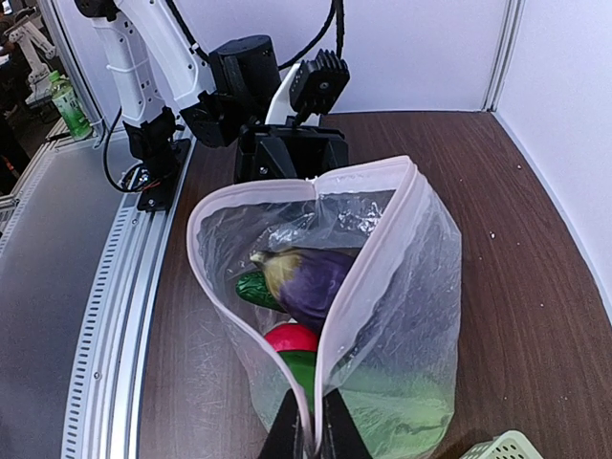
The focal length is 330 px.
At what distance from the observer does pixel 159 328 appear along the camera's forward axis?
40.3cm

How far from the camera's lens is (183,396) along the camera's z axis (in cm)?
34.5

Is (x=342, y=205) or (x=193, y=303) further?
(x=193, y=303)

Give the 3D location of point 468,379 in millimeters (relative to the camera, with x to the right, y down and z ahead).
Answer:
(194, 187, 338)

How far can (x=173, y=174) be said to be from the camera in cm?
57.9

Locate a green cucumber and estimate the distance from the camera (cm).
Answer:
(253,290), 20.6 cm

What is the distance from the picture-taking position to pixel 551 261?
0.427 m

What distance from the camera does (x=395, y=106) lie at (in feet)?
2.420

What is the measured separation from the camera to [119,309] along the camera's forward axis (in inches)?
16.52

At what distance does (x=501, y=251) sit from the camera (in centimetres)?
44.6

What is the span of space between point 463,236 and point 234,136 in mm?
363

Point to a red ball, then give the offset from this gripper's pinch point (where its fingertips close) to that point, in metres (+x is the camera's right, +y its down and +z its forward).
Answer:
(292,337), offset (-0.014, 0.021, 0.122)

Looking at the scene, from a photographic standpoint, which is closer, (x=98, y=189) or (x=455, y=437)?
(x=455, y=437)

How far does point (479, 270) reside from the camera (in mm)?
430

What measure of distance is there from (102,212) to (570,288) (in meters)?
0.842

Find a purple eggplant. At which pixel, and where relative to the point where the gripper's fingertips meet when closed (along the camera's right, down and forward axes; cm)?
[320, 277], offset (0.4, -2.5, 9.8)

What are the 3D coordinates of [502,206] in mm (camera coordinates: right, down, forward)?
(337, -37, 502)

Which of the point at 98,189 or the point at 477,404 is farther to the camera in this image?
the point at 98,189

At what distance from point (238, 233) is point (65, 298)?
45.5cm

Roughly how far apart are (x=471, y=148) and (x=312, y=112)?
47.5cm
